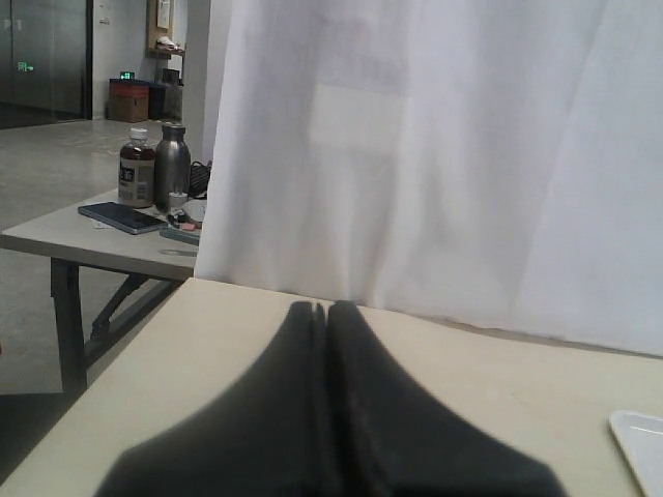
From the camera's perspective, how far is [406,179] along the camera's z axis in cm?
64.5

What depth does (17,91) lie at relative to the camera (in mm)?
4614

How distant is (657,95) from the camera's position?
0.597 meters

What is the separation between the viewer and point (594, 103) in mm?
605

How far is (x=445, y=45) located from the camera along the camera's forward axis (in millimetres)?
601

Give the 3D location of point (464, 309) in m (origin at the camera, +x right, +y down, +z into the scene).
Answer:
(0.182, 0.112, 0.686)

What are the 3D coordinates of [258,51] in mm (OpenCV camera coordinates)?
(-85, -211, 618)

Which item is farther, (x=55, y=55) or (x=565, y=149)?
(x=55, y=55)

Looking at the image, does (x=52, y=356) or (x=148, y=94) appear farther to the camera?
(x=148, y=94)

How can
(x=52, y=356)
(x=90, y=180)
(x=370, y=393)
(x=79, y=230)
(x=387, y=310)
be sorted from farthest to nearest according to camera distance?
(x=90, y=180) > (x=52, y=356) > (x=79, y=230) > (x=387, y=310) > (x=370, y=393)

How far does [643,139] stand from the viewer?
0.611 m

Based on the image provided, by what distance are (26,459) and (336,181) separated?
1.404 feet

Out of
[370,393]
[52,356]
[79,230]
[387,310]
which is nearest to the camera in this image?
[370,393]

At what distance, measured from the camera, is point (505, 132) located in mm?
621

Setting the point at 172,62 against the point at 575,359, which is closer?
the point at 575,359

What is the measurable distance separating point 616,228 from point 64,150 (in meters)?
4.285

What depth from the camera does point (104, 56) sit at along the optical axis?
492.2cm

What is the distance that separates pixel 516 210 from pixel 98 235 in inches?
26.67

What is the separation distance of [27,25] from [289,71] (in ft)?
16.167

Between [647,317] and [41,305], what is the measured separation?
1.963m

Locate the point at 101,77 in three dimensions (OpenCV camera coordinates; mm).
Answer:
(-2203, -1434, 4972)

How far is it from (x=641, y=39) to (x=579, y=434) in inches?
17.14

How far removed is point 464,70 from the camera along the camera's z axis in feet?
1.995
